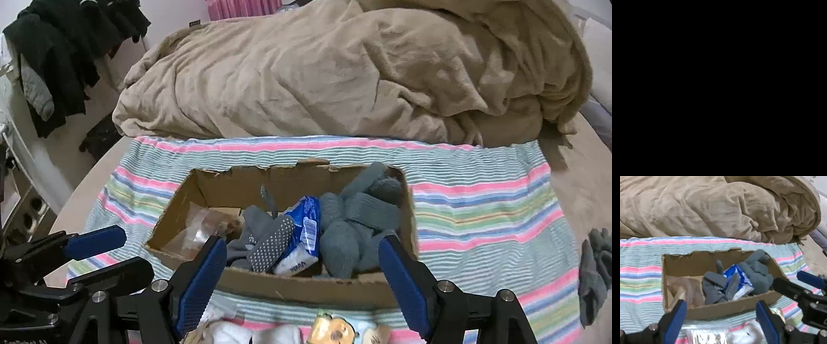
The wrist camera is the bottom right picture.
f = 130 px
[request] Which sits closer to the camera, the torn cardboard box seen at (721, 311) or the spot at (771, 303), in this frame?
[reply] the torn cardboard box seen at (721, 311)
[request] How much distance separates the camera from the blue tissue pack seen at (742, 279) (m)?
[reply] 0.258 metres
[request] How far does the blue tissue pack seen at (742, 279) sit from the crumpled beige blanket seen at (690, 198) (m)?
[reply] 0.294 metres
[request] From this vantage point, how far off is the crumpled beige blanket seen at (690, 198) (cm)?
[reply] 36.1 centimetres
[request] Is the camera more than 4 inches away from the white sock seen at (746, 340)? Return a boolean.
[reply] true
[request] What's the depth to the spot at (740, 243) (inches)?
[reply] 16.4 inches
